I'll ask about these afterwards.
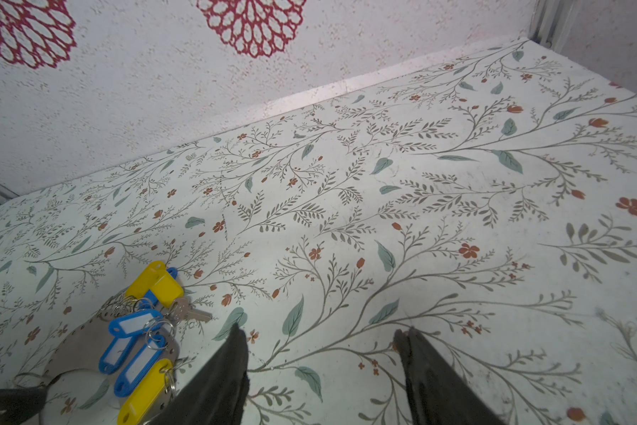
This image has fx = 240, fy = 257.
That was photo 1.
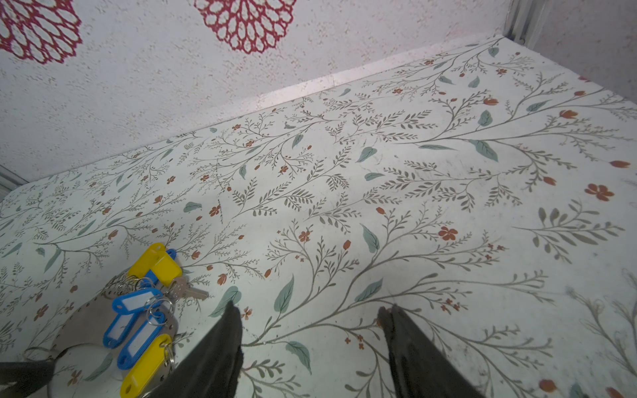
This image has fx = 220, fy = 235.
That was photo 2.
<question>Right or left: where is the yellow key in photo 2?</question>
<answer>left</answer>
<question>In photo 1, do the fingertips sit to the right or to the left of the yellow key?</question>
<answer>right</answer>
